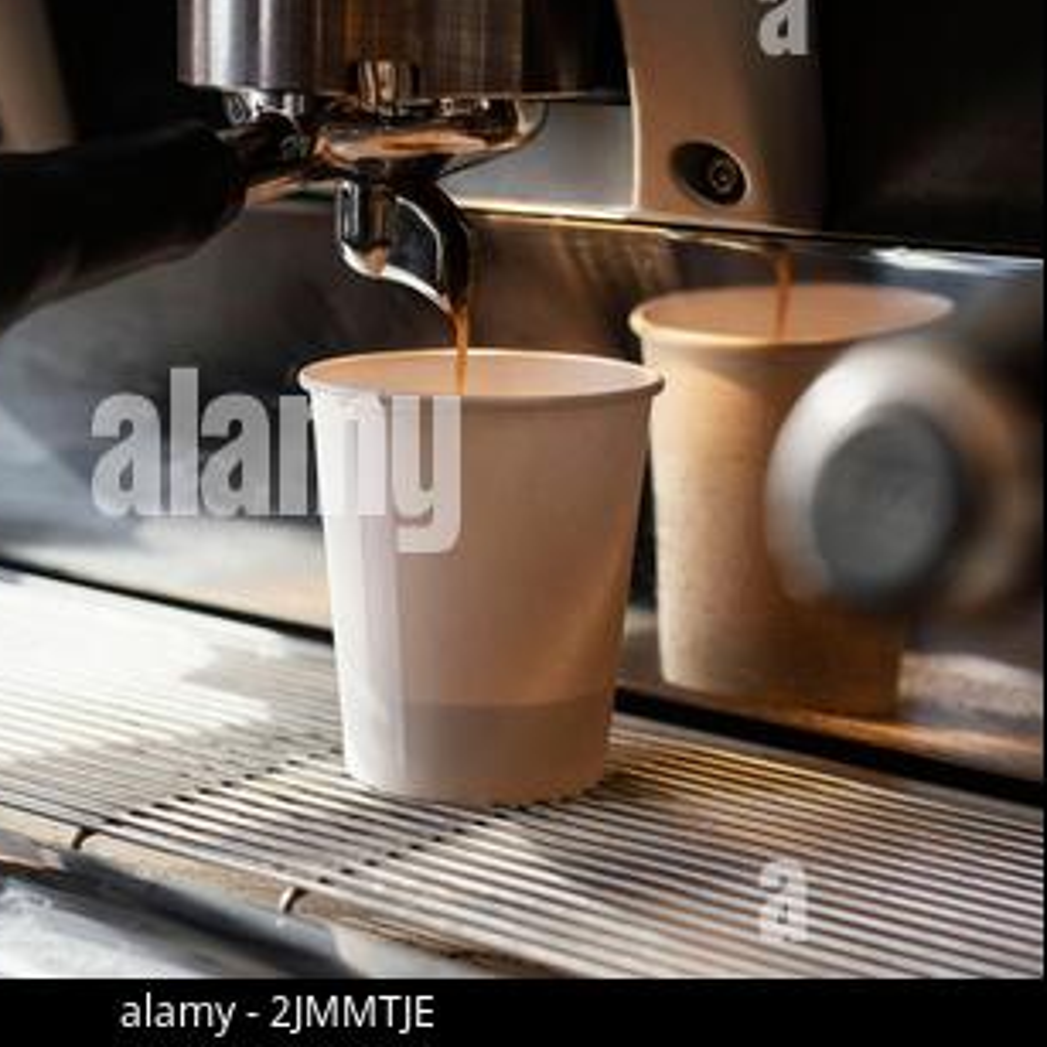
Query: Next, the distance between the disposable coffee cup at pixel (479, 564) and pixel (925, 850).
a) 5.3 centimetres
b) 10.9 centimetres
c) 2.6 centimetres
Result: b
Query: How far does the camera sit from the disposable coffee cup at pixel (479, 564)?
a) 125.7 centimetres
b) 87.4 centimetres
Result: b
Query: Check whether pixel (100, 622) lies at a greater depth than pixel (925, 850).
a) Yes
b) No
Result: a
Query: How far from the camera would you say pixel (465, 18) is?
a) 85.8 centimetres
b) 172.5 centimetres
Result: a
Query: Report the depth value at pixel (625, 117).
a) 44.2 centimetres
b) 10.2 centimetres
c) 21.3 centimetres
d) 91.9 centimetres
Result: d
Query: Say how far pixel (465, 18) is from pixel (625, 117).
a) 4.0 centimetres
b) 13.2 centimetres
c) 7.3 centimetres
Result: c
